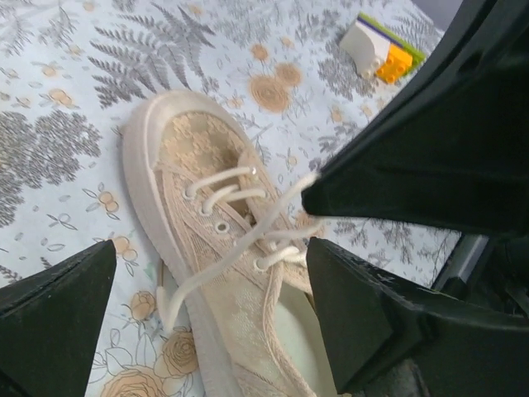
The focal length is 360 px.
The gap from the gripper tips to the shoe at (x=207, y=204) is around 7 cm.
